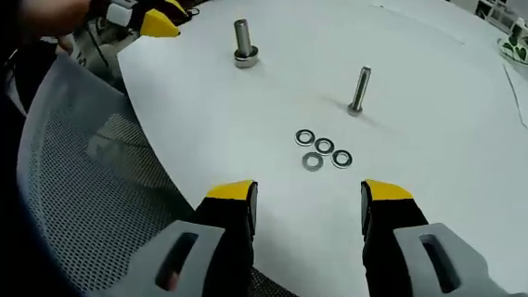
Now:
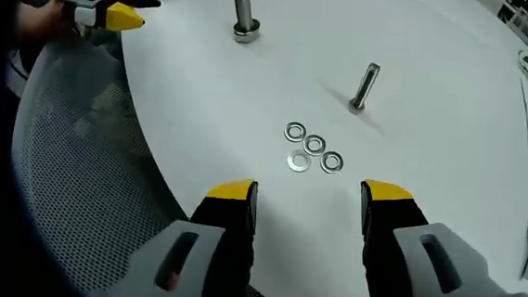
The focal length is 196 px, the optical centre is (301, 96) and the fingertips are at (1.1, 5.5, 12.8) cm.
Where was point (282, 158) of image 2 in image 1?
[296, 160]
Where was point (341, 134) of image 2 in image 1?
[345, 134]
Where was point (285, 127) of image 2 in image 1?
[295, 135]
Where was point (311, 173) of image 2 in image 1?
[323, 170]
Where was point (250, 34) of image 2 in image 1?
[249, 59]
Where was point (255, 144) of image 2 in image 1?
[269, 152]
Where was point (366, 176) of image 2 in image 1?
[367, 176]
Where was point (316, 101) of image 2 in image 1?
[319, 110]
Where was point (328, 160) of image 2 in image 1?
[338, 157]
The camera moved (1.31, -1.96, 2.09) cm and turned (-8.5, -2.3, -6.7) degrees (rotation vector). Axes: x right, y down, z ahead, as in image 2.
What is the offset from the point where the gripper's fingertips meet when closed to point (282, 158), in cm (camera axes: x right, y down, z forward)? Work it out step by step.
Match in image 1: (296, 160)
Lens distortion: small
With the camera's turn undone = (296, 160) rotated by (8.5, 2.3, 6.7) degrees = (298, 129)
Parallax in y = 129 - 158 = -29 px
Pixels from centre = 129 - 96 = 33 px
Depth = (focal length · move down - pixels from centre · move ahead) / parallax = (196 · (-1.96) - 33 · 2.09) / (-29) = (-384.16 - 68.97) / (-29) = -453.13 / (-29) = 15.6 cm
Right of the camera ≈ -1.5 cm
Down from the camera ≈ 5.1 cm
From the fingertips = (right, down, depth) - fingertips = (-1.5, 5.1, 15.6) - (1.1, 5.5, 12.8) = (-2.6, -0.4, 2.8) cm
If I closed now, would that point be between the fingertips? no
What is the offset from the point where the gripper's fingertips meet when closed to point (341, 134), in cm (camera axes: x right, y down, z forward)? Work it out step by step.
Match in image 1: (345, 134)
Lens distortion: small
With the camera's turn undone = (345, 134) rotated by (8.5, 2.3, 6.7) degrees = (349, 110)
Parallax in y = 110 - 134 = -24 px
Pixels from centre = 110 - 96 = 14 px
Depth = (focal length · move down - pixels from centre · move ahead) / parallax = (196 · (-1.96) - 14 · 2.09) / (-24) = (-384.16 - 29.26) / (-24) = -413.42 / (-24) = 17.2 cm
Right of the camera = (x - centre x) · depth / focal length = (341 - 301) · 17.2 / 196 = 3.5 cm
Down from the camera = (y - centre y) · depth / focal length = (134 - 96) · 17.2 / 196 = 3.3 cm
From the fingertips = (right, down, depth) - fingertips = (3.5, 3.3, 17.2) - (1.1, 5.5, 12.8) = (2.4, -2.2, 4.4) cm
If I closed now, would that point be between the fingertips? no
